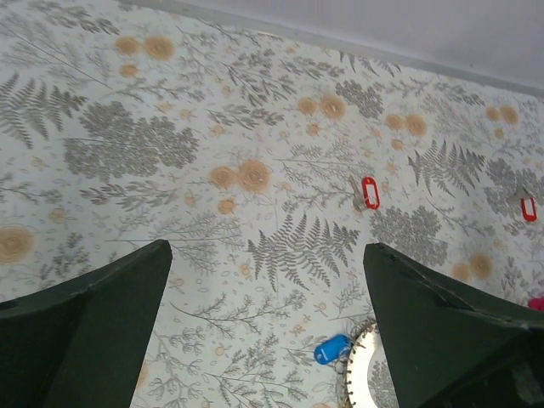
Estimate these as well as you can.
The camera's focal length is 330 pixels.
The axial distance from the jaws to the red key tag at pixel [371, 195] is two hundred thirty-six millimetres.
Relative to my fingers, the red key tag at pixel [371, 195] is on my right.
